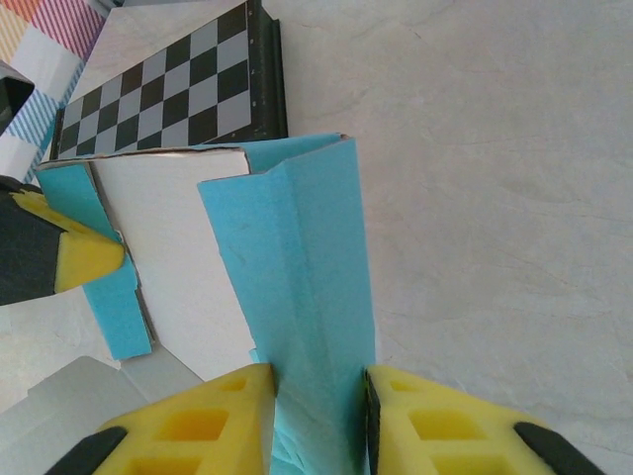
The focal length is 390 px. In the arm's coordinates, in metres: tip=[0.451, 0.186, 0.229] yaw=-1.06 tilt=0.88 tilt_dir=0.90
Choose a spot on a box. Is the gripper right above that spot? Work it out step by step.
Box: at (298, 268)
Spot straight below the gripper: (318, 385)
Error right in the image ~ 0.010 m, after correcting for the viewing angle (in raw pixels, the point is left of the landing spot)
Error up in the image ~ 0.021 m
Image right, in the arm's axes = (cos(yaw), sin(yaw)) = (cos(-1.06), sin(-1.06)) = (0.489, -0.872)
Image up, in the arm's axes = (-sin(yaw), cos(yaw)) = (0.872, 0.489)
Move = error right * image right + error up * image up = 0.010 * (0.489, -0.872) + 0.021 * (0.872, 0.489) = (0.023, 0.002) m
Goal = tip + move = (0.451, 0.186) + (0.023, 0.002) = (0.474, 0.188) m
Distance to move = sqrt(0.023**2 + 0.002**2) = 0.023 m
Lined up (within 0.02 m)? 0.023 >= 0.02, so no
